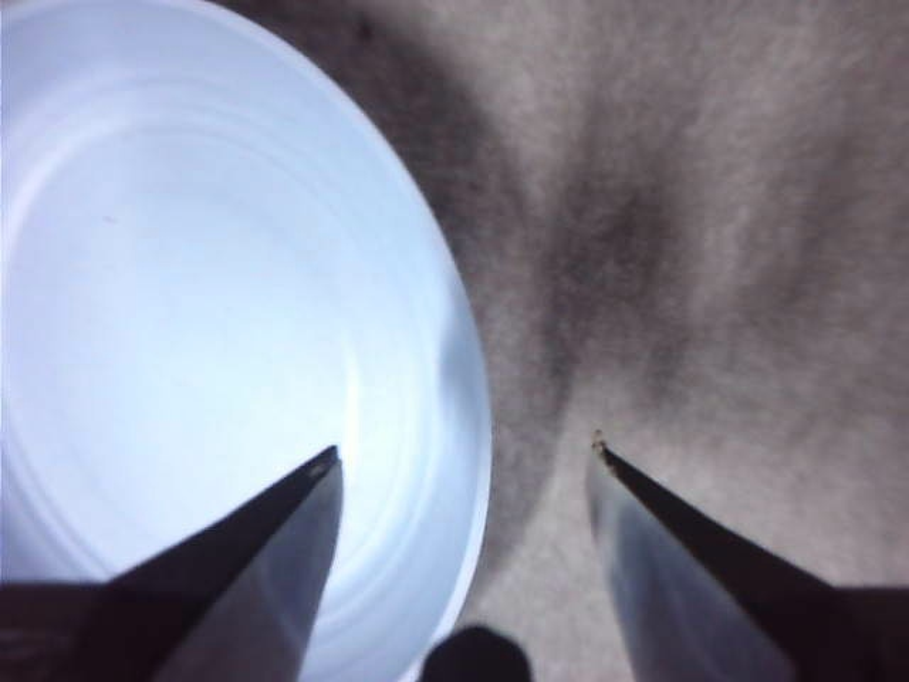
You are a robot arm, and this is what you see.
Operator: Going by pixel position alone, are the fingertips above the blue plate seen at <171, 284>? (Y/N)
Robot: N
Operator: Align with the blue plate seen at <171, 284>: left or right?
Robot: left
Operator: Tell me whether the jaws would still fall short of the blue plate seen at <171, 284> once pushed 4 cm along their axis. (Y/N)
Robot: Y
